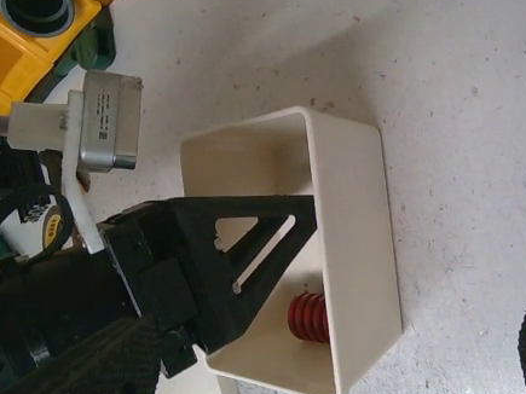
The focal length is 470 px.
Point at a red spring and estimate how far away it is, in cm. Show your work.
Position in the image: (308, 319)
Endpoints: (308, 293), (308, 341)
Apparent size = 341 - 293 = 48 px
Real size ~ 2.9 cm
Distance = focal length * real size / apparent size = 470 * 2.9 / 48 = 28.4 cm
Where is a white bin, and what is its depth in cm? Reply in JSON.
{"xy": [298, 150], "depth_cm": 31.8}
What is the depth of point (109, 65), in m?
0.477
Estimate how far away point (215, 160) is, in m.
0.299
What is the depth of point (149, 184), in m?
0.445
